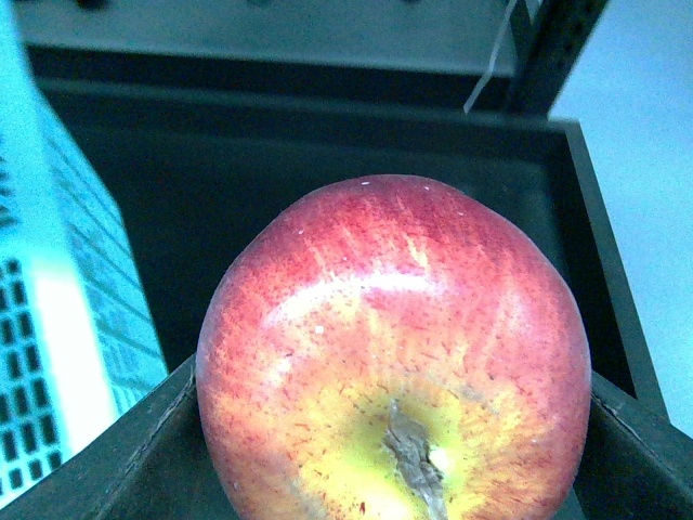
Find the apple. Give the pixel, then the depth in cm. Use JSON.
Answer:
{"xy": [395, 324], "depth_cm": 5.9}

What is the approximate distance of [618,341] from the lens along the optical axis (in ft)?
1.517

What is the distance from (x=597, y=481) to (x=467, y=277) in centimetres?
5.0

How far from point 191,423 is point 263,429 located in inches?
0.94

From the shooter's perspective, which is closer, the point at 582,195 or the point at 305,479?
the point at 305,479

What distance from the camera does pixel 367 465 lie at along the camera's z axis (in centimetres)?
6.2

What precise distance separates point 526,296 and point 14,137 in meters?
0.202

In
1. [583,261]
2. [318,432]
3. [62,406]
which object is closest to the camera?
[318,432]

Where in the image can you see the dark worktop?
[260,163]

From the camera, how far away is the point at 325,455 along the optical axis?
61 millimetres

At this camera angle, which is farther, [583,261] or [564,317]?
[583,261]

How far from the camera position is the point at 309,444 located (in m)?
0.061

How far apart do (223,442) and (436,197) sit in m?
0.052

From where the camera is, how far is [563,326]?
0.215ft

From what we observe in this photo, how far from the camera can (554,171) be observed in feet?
2.143

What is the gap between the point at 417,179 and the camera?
0.078 metres

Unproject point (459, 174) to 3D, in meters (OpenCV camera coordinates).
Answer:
(0.176, -0.141, 0.670)

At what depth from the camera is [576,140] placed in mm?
626

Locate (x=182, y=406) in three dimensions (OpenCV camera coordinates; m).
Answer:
(-0.029, 0.025, 0.075)
